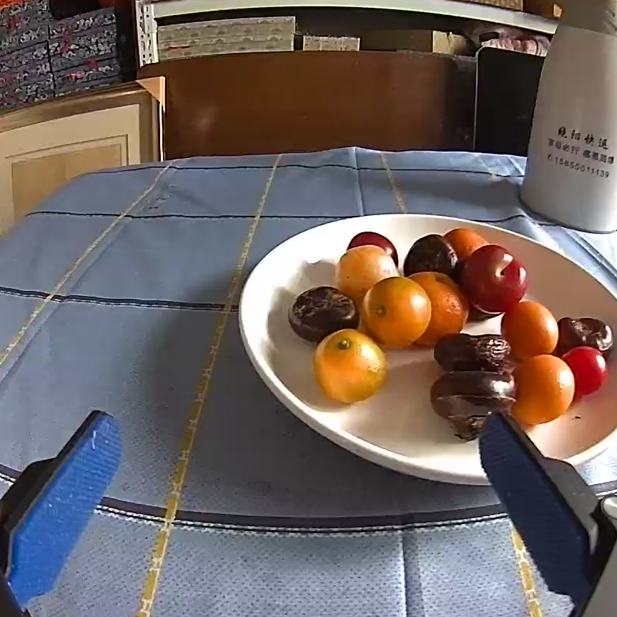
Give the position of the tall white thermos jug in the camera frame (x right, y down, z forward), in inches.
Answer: (12.4, -7.5, 15.1)
